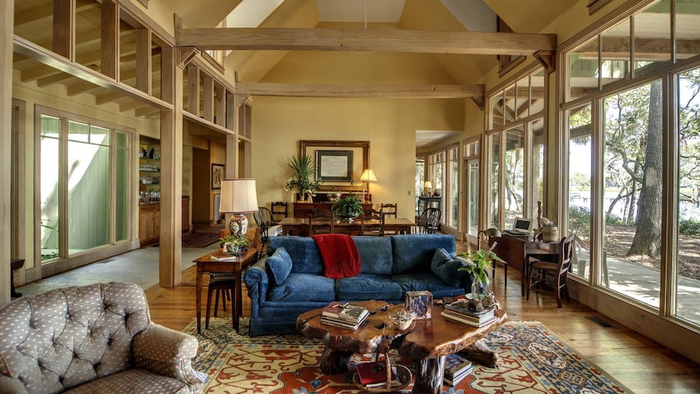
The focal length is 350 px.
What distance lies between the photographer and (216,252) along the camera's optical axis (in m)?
3.51

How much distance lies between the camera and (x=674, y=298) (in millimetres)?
3061

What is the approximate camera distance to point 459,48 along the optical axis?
15.4ft

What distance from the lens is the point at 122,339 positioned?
1.89 m

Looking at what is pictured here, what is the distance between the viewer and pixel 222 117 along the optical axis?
6.83 m

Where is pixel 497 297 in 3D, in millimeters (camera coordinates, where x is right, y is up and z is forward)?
(1819, -1238, 4367)

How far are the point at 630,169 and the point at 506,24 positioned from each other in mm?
3794

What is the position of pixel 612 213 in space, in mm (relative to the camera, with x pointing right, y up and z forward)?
(2864, -184, 3863)

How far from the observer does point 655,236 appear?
10.8ft

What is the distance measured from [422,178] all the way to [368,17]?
5752 mm

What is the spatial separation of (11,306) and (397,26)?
9054 mm

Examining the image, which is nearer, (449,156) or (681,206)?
(681,206)

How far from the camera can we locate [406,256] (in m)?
3.96

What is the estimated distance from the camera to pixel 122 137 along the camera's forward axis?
7.16m

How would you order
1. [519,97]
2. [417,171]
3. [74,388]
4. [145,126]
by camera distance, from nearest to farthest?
[74,388] → [519,97] → [145,126] → [417,171]

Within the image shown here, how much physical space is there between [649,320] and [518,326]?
1.12 metres

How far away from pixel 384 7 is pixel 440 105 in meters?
2.68

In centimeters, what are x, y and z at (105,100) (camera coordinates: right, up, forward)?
(-435, 171, 632)

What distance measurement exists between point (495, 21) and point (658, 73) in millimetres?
3921

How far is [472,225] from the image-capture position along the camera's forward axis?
8.54 meters

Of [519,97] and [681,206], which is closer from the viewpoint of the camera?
[681,206]

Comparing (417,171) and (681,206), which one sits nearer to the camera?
(681,206)

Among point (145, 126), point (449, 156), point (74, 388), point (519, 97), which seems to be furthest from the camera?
point (449, 156)
